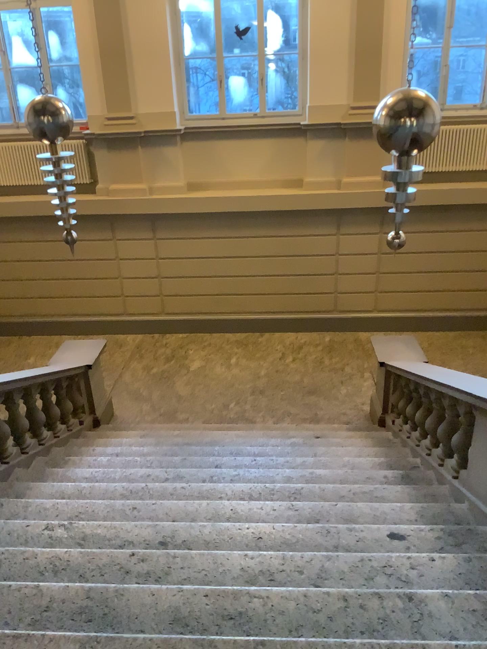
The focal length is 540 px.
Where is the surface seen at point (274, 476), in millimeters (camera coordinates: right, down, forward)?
(230, 1165, 3932)

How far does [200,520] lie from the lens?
10.1 feet

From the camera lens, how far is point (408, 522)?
3051 millimetres

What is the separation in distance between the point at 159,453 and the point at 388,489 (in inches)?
76.9

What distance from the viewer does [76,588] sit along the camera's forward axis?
2330 millimetres

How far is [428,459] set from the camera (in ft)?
13.9

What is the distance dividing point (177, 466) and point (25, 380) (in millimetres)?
1416

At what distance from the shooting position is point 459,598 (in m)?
2.22

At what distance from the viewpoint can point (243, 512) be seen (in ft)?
10.5

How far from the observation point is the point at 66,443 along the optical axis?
4887 millimetres

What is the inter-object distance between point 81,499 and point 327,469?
1.80 meters

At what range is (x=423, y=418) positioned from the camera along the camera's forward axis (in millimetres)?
4270

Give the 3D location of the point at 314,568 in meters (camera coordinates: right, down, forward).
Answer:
(0.33, 1.15, 2.48)

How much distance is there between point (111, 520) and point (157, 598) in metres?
0.97

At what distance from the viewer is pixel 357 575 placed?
2.42m

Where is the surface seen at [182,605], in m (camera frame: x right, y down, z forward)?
(-0.25, 1.19, 2.21)
